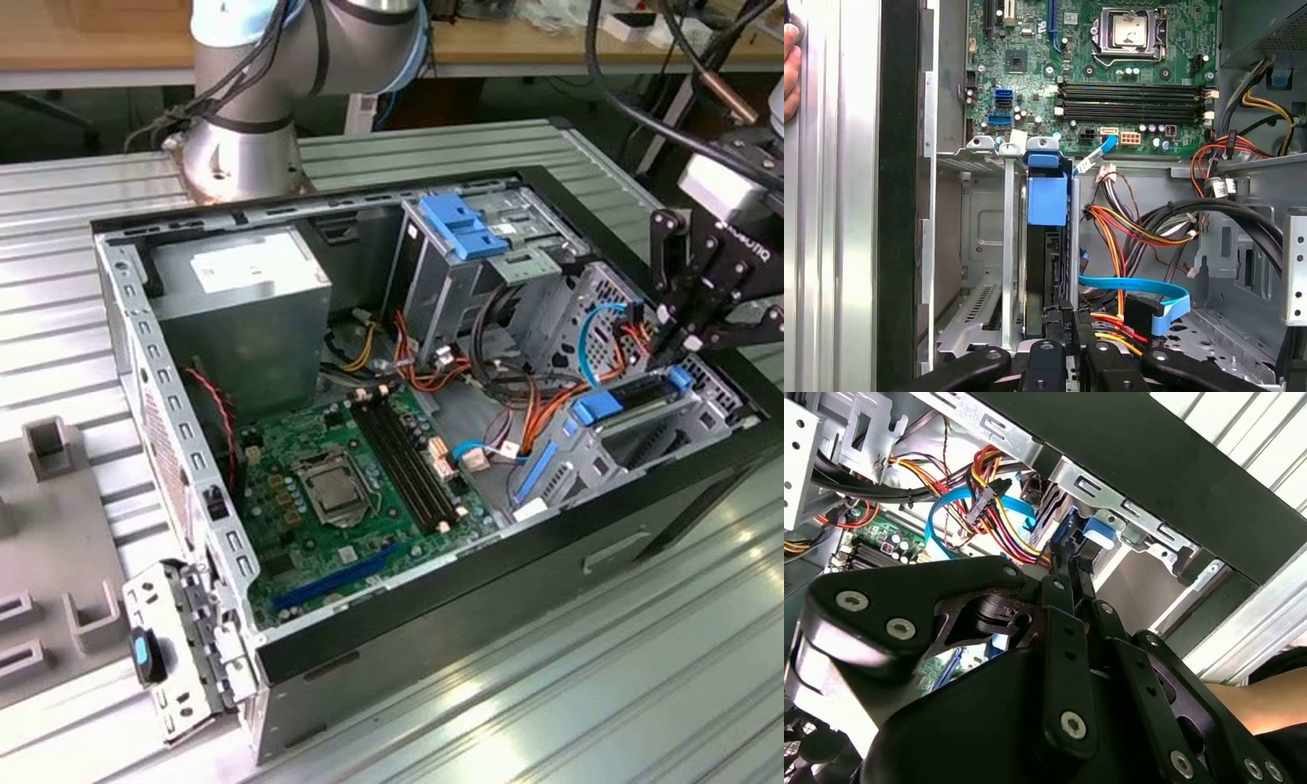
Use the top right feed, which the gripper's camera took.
Out of pixel column 925, row 185 and pixel column 1248, row 191, closest to the camera is pixel column 925, row 185.
The camera's distance to pixel column 1260, row 91 comes out to 33.2 centimetres.
Taking depth into account, pixel column 1029, row 199 and pixel column 842, row 37 are 30.7 centimetres apart.
From the look of it, pixel column 1279, row 148 is 30.6 centimetres from the camera.
Of pixel column 842, row 37 and pixel column 896, row 206, the more remote from the camera is pixel column 842, row 37.
Measured point to point, pixel column 1279, row 148 and pixel column 1248, row 191 are 7.8 centimetres apart.
The camera is separated from pixel column 1029, row 199 by 17.9 centimetres.
